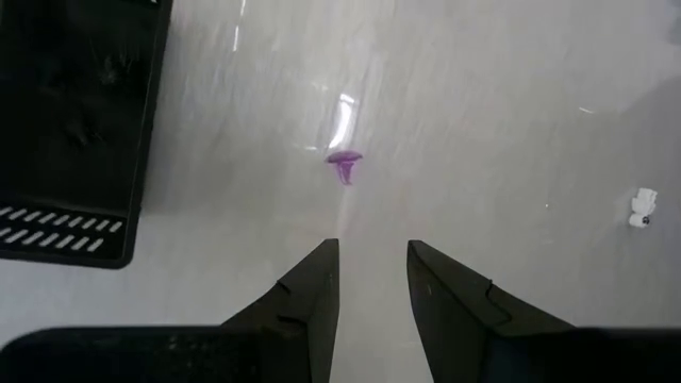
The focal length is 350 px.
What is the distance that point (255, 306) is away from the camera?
0.212 feet

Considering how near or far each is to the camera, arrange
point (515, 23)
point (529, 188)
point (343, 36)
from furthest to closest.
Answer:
point (529, 188) > point (515, 23) > point (343, 36)

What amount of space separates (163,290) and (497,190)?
0.26 m

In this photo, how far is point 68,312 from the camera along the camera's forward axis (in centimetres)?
21.6

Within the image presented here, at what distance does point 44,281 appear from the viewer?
0.691 feet

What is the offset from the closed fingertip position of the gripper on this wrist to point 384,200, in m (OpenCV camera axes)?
(0.020, -0.015, 0.145)

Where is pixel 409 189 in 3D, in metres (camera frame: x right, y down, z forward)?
(0.049, -0.004, 0.258)

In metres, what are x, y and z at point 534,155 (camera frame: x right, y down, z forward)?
(0.156, -0.032, 0.279)

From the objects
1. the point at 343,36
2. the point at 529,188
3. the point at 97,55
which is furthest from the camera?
the point at 529,188

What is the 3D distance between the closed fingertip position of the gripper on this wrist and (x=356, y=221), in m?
0.14

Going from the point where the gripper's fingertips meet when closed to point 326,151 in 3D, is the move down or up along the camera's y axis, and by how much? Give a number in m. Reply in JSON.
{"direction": "up", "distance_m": 0.049}

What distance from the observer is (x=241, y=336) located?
0.04 m

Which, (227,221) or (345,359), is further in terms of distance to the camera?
(345,359)

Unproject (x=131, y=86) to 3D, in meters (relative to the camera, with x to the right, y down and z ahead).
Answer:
(-0.126, -0.064, 0.202)

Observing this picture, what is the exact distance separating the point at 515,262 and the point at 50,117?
34.1cm

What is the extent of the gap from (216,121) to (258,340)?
0.21 metres

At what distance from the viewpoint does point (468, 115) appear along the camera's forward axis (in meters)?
0.26

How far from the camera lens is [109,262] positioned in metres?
0.17

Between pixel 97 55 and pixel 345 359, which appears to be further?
pixel 345 359

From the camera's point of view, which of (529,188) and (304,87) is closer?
(304,87)

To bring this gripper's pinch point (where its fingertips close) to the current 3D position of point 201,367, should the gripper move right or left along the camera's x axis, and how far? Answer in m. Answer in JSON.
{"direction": "left", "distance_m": 0.025}

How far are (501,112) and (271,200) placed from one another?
18.7 centimetres

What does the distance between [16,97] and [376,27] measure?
219mm

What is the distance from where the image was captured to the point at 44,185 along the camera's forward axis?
0.20m

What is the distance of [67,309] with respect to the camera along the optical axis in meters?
0.21

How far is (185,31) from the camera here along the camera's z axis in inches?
8.27

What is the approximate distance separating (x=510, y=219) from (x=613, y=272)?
128 millimetres
